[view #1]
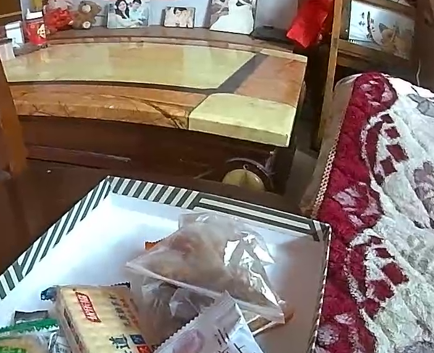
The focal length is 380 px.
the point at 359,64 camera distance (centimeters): 141.2
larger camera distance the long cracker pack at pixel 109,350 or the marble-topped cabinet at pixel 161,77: marble-topped cabinet
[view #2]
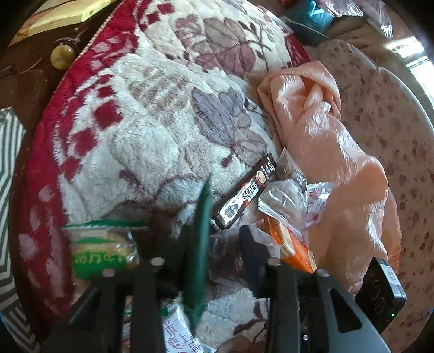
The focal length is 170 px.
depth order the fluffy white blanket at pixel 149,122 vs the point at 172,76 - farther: point at 172,76
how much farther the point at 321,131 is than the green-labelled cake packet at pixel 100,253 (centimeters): 15.2
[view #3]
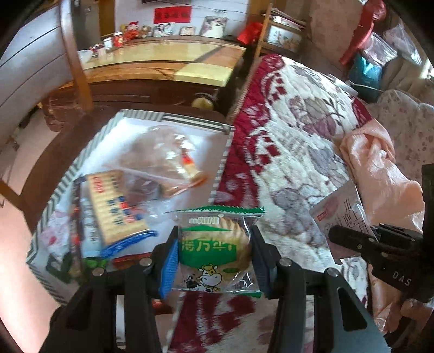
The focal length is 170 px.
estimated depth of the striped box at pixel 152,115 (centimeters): 26.7
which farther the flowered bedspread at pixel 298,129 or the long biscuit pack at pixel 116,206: flowered bedspread
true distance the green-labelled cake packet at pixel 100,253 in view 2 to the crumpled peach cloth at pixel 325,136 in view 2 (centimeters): 31.7
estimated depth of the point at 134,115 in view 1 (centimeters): 63.9
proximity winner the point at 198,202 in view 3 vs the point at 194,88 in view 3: point at 198,202 in view 3
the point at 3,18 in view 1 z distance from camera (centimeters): 225.1
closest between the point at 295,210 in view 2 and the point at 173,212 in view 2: point at 173,212 in view 2
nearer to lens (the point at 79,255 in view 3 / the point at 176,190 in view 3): point at 79,255 in view 3
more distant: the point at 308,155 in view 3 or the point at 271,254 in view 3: point at 308,155 in view 3
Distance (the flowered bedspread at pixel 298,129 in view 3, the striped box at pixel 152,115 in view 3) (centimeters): 35.2
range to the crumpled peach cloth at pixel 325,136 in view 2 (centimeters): 22.2
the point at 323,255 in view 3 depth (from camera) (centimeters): 20.2
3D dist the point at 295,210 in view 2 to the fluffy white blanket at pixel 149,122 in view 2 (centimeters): 19.3
